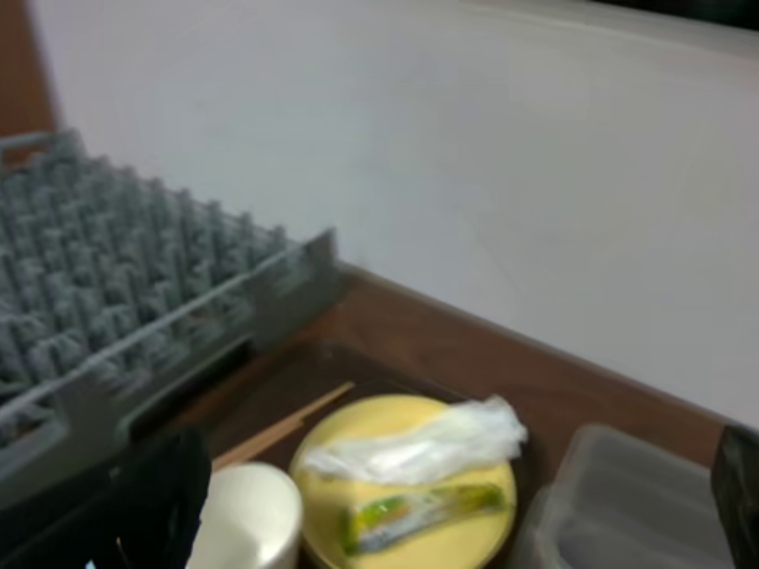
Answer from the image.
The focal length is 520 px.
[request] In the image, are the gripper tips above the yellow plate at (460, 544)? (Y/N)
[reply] Y.
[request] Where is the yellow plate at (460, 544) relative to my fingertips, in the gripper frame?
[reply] Right 0.004m; down 0.287m; forward 0.211m.
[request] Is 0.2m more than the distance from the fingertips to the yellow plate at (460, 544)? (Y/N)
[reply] N.
